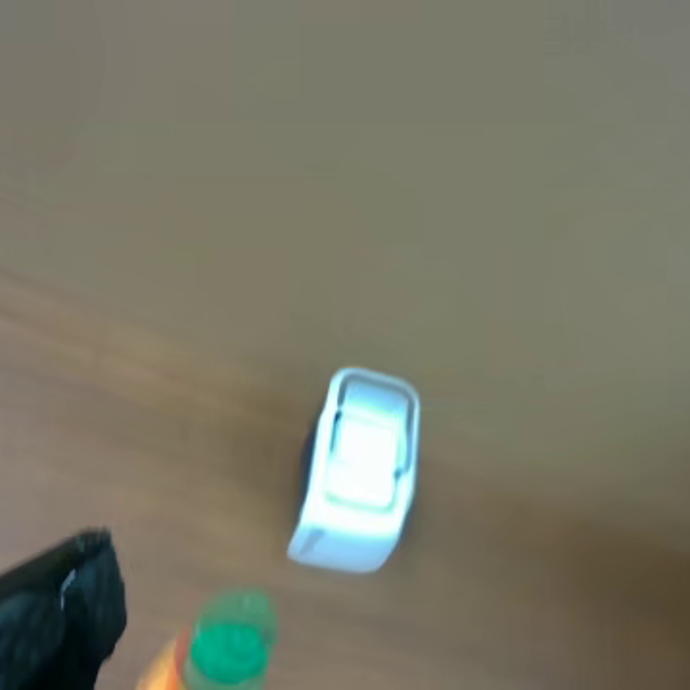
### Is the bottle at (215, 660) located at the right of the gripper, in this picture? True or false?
false

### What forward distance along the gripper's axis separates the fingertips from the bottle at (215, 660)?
12.2 cm

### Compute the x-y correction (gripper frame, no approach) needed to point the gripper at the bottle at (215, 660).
9.6 cm to the left, 18.5 cm down

